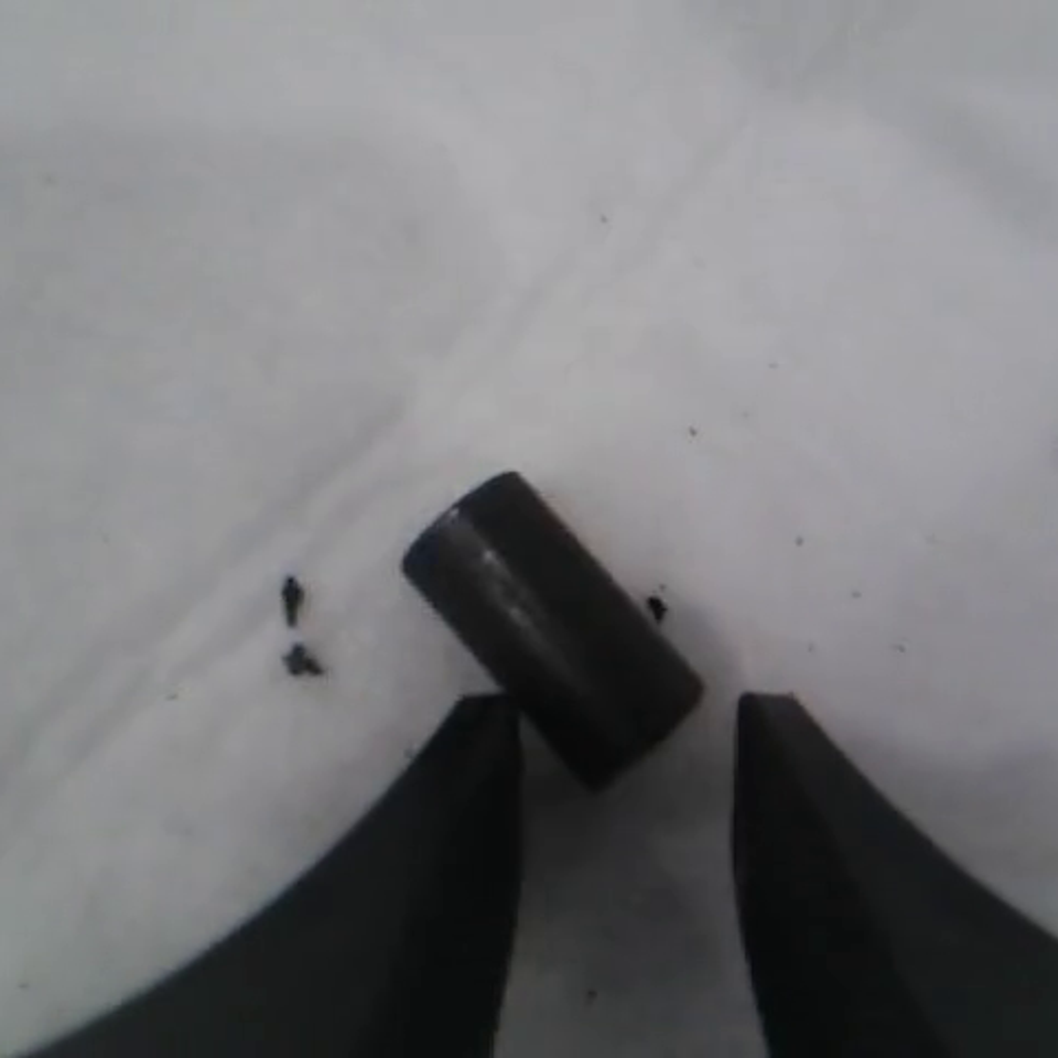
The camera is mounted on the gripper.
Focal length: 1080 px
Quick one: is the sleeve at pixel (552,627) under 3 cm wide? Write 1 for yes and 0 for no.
1
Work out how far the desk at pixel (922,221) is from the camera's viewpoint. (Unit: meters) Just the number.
0.155
